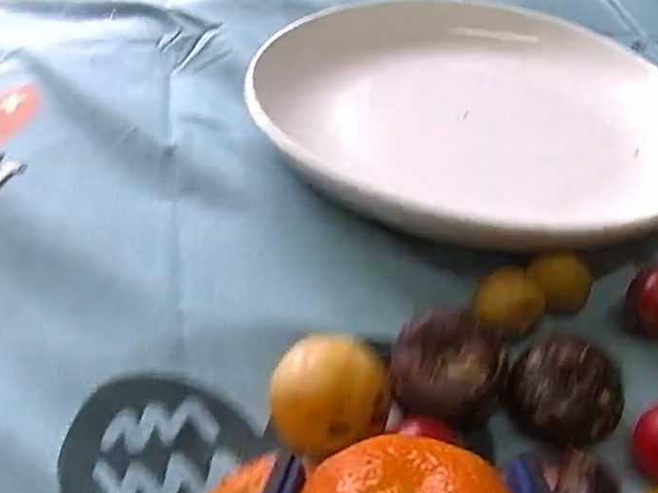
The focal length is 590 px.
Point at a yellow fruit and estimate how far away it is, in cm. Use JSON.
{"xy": [332, 398], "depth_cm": 17.3}
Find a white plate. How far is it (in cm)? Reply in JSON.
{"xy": [449, 122], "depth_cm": 31.5}
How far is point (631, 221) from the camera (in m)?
0.224
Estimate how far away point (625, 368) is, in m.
0.220
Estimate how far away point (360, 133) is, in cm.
30.1
